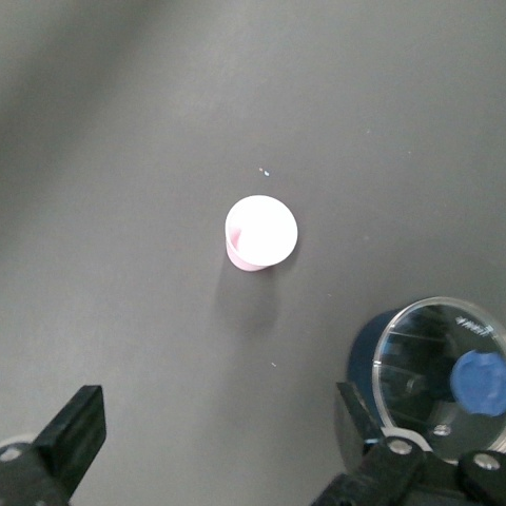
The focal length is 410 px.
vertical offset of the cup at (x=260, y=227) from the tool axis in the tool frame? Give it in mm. 70 up
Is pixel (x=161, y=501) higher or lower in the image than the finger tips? lower
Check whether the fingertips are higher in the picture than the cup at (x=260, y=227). no
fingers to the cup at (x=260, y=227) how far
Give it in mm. 298
